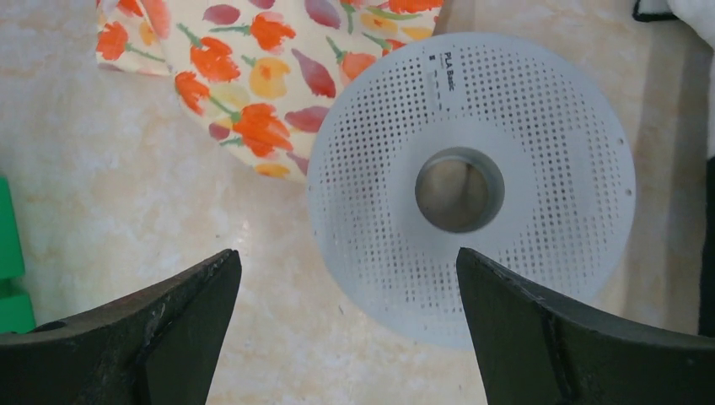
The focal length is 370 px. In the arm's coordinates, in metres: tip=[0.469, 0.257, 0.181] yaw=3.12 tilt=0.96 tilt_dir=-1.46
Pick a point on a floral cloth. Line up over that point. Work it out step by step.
Floral cloth: pixel (261, 58)
Where the gripper would land: (375, 248)
Error right in the picture ≈ -0.079 m
Error up in the picture ≈ 0.129 m
Picture right, in the arm's axes = (cos(yaw), sin(yaw)) = (cos(3.12), sin(3.12)) = (-1.000, 0.022)
Picture up, in the arm's axes = (-sin(yaw), cos(yaw)) = (-0.022, -1.000)
Move = error right × picture right + error up × picture up = -0.079 × (-1.000, 0.022) + 0.129 × (-0.022, -1.000) = (0.076, -0.131) m
Goal = tip + move = (0.469, 0.257) + (0.076, -0.131) = (0.545, 0.126) m
Distance to move = √(0.076² + (-0.131)²) = 0.151 m
Lined up to begin with (within 0.02 m)? 0.151 ≥ 0.02, so no
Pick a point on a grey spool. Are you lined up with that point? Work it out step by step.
Grey spool: pixel (470, 96)
Where the gripper would land: (375, 248)
Error right in the picture ≈ 0.059 m
Error up in the picture ≈ 0.095 m
Picture right, in the arm's axes = (cos(yaw), sin(yaw)) = (cos(3.12), sin(3.12)) = (-1.000, 0.022)
Picture up, in the arm's axes = (-sin(yaw), cos(yaw)) = (-0.022, -1.000)
Move = error right × picture right + error up × picture up = 0.059 × (-1.000, 0.022) + 0.095 × (-0.022, -1.000) = (-0.061, -0.094) m
Goal = tip + move = (0.469, 0.257) + (-0.061, -0.094) = (0.408, 0.163) m
Distance to move = √((-0.061)² + (-0.094)²) = 0.112 m
Lined up (within 0.02 m)? 0.112 ≥ 0.02, so no
